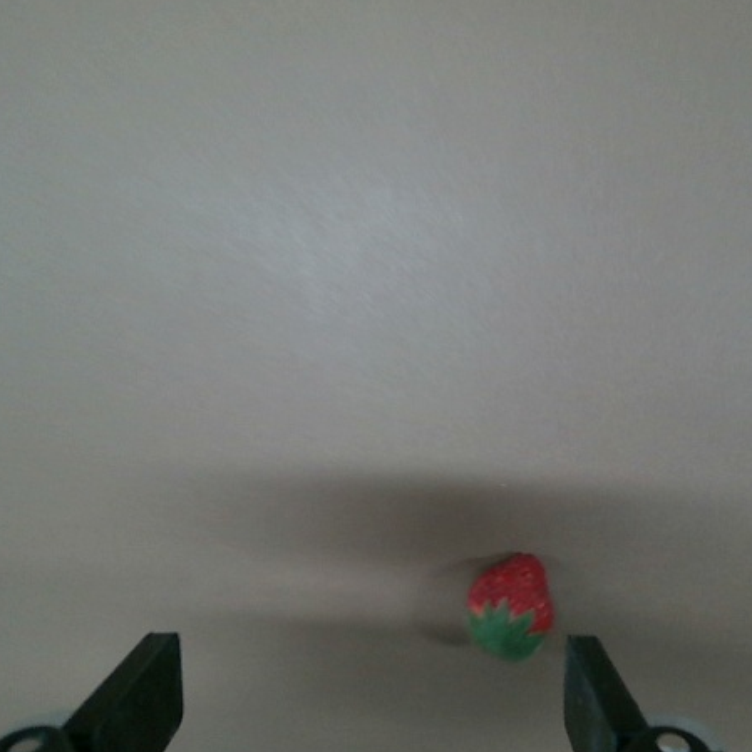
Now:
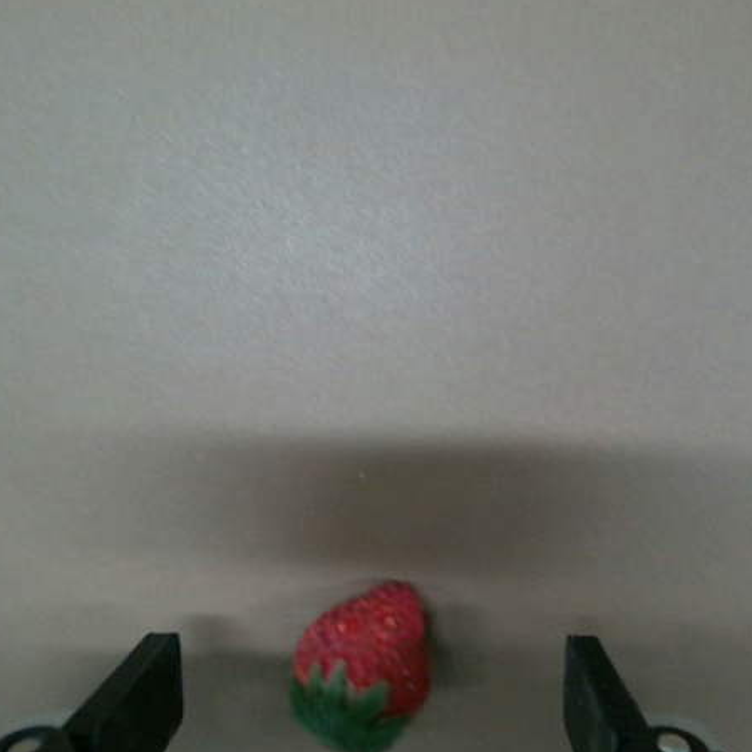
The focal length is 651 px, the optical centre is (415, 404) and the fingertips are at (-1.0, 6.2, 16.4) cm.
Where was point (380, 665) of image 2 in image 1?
[527, 601]
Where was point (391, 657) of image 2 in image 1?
[533, 596]
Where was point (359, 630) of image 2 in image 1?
[511, 580]
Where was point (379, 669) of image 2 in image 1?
[527, 603]
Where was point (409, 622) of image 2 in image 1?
[539, 576]
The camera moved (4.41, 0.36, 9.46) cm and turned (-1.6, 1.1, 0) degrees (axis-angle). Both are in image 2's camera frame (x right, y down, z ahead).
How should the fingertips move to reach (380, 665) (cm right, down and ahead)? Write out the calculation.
Same point in image 1: (527, 601)
Lens distortion: small
Corrected for the turn = (527, 601) rotated by (1.6, -1.1, 0) degrees = (513, 581)
Shift in x = 513 - 380 = 133 px
Pixels from centre = 513 - 415 = 98 px
Depth = (focal length * move right - pixels from centre * move ahead) / shift = (651 * 4.41 - 98 * 9.46) / 133 = (2870.91 - 927.08) / 133 = 1943.83 / 133 = 14.6 cm
Right of the camera = (x - centre x) * depth / focal length = (380 - 415) * 14.6 / 651 = -0.8 cm
Down from the camera = (y - centre y) * depth / focal length = (665 - 404) * 14.6 / 651 = 5.9 cm
From the fingertips = (right, down, depth) - fingertips = (-0.8, 5.9, 14.6) - (-1.0, 6.2, 16.4) = (0.2, -0.3, -1.8) cm
Would closing now pinch that exact spot? yes
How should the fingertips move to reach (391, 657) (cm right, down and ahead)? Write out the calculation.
Same point in image 1: (533, 596)
Lens distortion: small
Corrected for the turn = (533, 596) rotated by (1.6, -1.1, 0) degrees = (519, 576)
Shift in x = 519 - 391 = 128 px
Pixels from centre = 519 - 415 = 104 px
Depth = (focal length * move right - pixels from centre * move ahead) / shift = (651 * 4.41 - 104 * 9.46) / 128 = (2870.91 - 983.84) / 128 = 1887.07 / 128 = 14.7 cm
Right of the camera = (x - centre x) * depth / focal length = (391 - 415) * 14.7 / 651 = -0.5 cm
Down from the camera = (y - centre y) * depth / focal length = (657 - 404) * 14.7 / 651 = 5.7 cm
From the fingertips = (right, down, depth) - fingertips = (-0.5, 5.7, 14.7) - (-1.0, 6.2, 16.4) = (0.5, -0.5, -1.7) cm
Would closing now pinch that exact spot? yes
